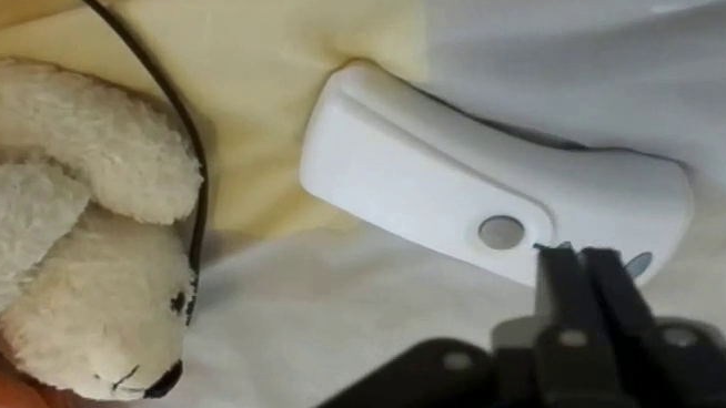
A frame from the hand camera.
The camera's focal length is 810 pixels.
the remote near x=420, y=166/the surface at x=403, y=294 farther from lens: surface at x=403, y=294
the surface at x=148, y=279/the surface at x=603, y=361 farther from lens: surface at x=148, y=279
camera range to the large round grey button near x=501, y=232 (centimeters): 26.2
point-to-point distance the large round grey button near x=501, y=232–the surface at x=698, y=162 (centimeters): 7.3
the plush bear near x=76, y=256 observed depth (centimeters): 24.9
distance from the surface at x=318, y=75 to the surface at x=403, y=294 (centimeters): 10.4
